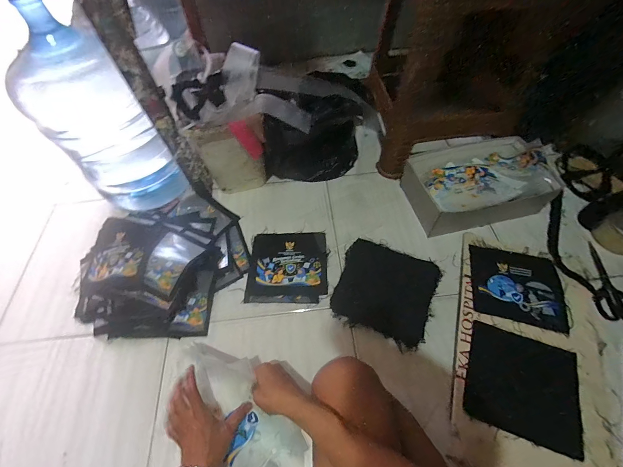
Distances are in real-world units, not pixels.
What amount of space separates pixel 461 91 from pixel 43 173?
131.2 centimetres

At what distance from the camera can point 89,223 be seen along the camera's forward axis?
771 millimetres

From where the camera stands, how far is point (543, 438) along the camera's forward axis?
1.547ft

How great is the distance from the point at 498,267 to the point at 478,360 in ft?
0.685

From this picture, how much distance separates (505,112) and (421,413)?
2.359 feet

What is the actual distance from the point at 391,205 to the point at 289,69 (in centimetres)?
74.6

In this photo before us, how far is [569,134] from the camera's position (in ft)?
2.269

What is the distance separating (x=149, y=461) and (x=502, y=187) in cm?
90.5

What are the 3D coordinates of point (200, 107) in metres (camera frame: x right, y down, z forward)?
(-0.231, -0.262, 0.609)

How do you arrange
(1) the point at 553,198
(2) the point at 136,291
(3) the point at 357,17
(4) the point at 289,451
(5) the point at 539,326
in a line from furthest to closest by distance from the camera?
(3) the point at 357,17, (1) the point at 553,198, (2) the point at 136,291, (5) the point at 539,326, (4) the point at 289,451

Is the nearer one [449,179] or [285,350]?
[285,350]

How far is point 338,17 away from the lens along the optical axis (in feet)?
3.446

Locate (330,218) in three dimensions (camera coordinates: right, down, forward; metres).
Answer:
(0.050, -0.038, 0.763)

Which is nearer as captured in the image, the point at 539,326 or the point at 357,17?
the point at 539,326

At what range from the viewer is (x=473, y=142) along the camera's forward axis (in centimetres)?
80.3

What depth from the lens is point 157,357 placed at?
60.0cm

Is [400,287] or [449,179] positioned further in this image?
[449,179]

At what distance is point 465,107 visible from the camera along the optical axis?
2.767 feet

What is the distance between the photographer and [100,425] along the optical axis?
0.549 metres

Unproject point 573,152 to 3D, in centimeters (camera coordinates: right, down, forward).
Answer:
(65.1, -20.2, 73.0)

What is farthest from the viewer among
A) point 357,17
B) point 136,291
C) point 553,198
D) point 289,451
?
point 357,17

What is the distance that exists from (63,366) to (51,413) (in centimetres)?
8.4

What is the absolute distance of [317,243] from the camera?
727mm
